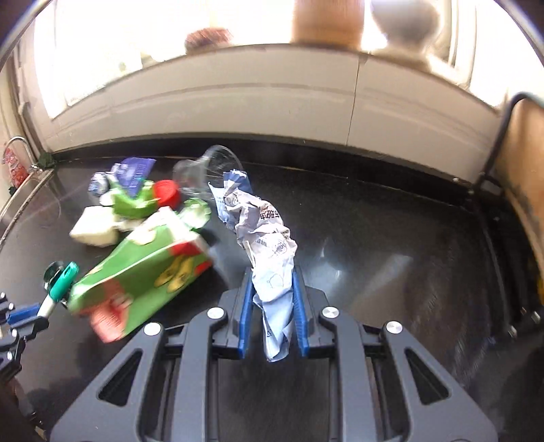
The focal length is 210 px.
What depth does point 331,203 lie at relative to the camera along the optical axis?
0.798 ft

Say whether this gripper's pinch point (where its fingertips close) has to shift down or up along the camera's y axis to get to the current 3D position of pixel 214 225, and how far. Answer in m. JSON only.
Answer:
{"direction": "up", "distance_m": 0.033}

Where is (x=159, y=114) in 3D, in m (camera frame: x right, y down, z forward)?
(-0.195, -0.185, 0.284)

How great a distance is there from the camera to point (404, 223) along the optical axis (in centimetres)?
22.1

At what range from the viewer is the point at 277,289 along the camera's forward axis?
9.7 centimetres

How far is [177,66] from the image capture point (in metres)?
0.216

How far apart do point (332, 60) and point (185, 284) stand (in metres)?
0.274

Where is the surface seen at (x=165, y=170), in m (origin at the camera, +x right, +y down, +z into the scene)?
(-0.176, -0.085, 0.301)

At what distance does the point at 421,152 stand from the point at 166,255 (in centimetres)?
31.7

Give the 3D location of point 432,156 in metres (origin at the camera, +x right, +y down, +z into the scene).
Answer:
(0.224, -0.092, 0.221)

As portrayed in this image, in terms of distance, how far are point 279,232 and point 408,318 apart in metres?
0.148

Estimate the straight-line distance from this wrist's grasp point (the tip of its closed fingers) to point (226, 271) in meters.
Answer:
0.073

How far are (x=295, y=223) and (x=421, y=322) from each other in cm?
16.8

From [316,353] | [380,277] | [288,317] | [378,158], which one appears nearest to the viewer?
[316,353]

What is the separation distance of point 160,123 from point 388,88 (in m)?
0.354

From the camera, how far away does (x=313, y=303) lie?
8.6cm

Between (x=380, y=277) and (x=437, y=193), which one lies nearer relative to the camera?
(x=380, y=277)

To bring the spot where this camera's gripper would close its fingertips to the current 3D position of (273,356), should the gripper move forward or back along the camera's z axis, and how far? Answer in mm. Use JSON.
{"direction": "back", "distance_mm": 41}

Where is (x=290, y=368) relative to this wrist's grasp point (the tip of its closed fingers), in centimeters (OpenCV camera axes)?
(1.1, 7.4, 0.0)

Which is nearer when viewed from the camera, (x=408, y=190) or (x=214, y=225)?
(x=214, y=225)

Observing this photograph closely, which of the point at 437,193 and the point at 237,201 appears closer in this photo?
the point at 237,201

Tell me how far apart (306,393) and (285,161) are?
272mm

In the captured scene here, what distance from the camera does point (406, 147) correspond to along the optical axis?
228 mm

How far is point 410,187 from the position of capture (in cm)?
25.2

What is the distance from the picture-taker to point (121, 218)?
199mm

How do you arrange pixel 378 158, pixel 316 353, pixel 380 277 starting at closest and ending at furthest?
pixel 316 353, pixel 380 277, pixel 378 158

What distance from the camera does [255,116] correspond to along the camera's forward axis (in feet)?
0.854
